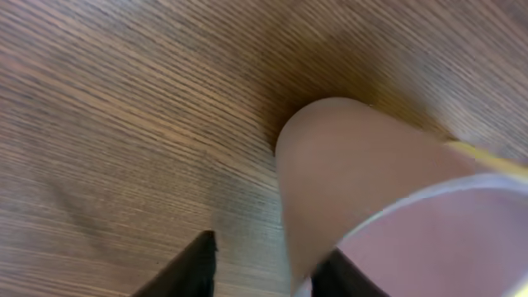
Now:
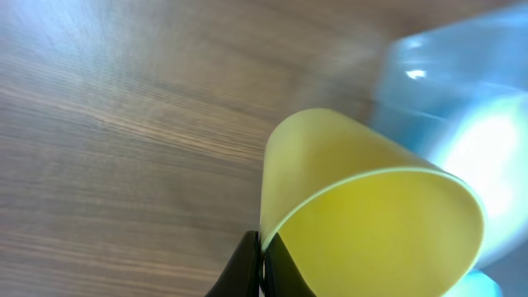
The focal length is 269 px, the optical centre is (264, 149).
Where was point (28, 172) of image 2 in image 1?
[87, 211]
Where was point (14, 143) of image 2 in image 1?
[72, 169]
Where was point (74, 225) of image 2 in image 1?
[138, 278]
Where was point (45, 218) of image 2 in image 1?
[100, 267]
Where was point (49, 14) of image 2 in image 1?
out of view
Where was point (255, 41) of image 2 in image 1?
[498, 80]
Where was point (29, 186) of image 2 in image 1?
[85, 229]
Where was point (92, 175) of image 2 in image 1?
[181, 226]
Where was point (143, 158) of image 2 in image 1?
[259, 215]
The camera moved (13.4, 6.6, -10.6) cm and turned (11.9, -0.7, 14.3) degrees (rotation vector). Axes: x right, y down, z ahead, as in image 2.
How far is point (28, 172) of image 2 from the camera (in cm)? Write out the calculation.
Match in image 1: (87, 211)
Lens distortion: small
Corrected for the turn = (87, 211) rotated by (-11.9, 0.7, -14.3) degrees = (105, 319)
Shift in y = 319 - 172 = 147 px
Pixels from centre = 319 - 149 = 170 px
Depth = (focal length * move down - pixels from centre * move ahead) / shift = (269 * 6.6 - 170 * (-10.6)) / 147 = (1775.4 - (-1802)) / 147 = 3577.4 / 147 = 24.3 cm
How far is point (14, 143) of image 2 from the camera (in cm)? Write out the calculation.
Match in image 1: (72, 169)
Lens distortion: small
Corrected for the turn = (72, 169) rotated by (-11.9, 0.7, -14.3) degrees = (85, 276)
Shift in y = 276 - 143 = 133 px
Pixels from centre = 276 - 149 = 127 px
Depth = (focal length * move down - pixels from centre * move ahead) / shift = (269 * 6.6 - 127 * (-10.6)) / 133 = (1775.4 - (-1346.2)) / 133 = 3121.6 / 133 = 23.5 cm
